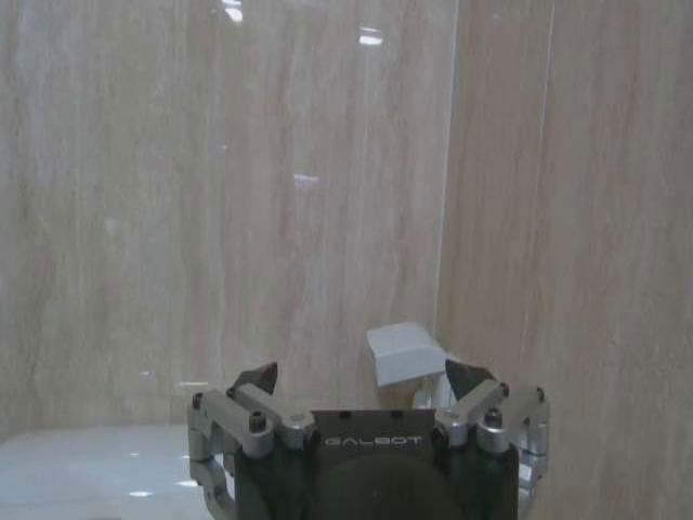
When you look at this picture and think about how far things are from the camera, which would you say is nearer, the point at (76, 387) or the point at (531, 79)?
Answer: The point at (531, 79)
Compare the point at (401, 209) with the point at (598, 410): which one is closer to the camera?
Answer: The point at (598, 410)
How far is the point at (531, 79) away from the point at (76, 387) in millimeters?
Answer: 668 mm
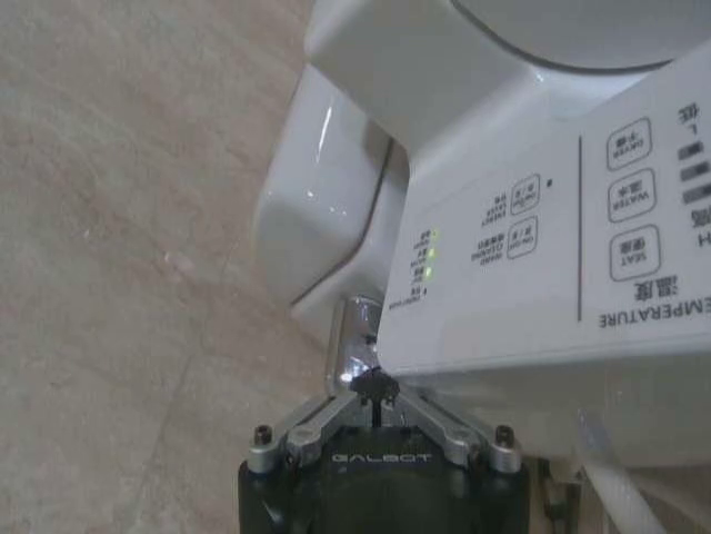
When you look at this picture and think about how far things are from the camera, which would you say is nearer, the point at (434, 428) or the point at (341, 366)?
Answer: The point at (434, 428)
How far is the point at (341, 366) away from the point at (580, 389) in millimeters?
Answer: 153 mm
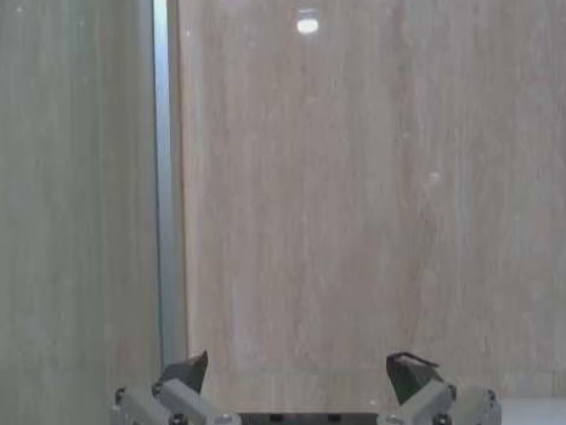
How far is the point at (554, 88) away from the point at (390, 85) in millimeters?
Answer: 220 mm
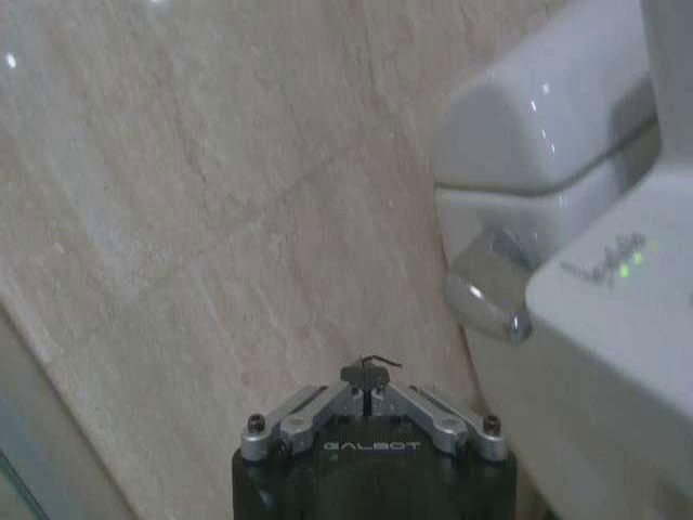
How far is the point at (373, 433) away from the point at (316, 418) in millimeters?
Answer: 21 mm
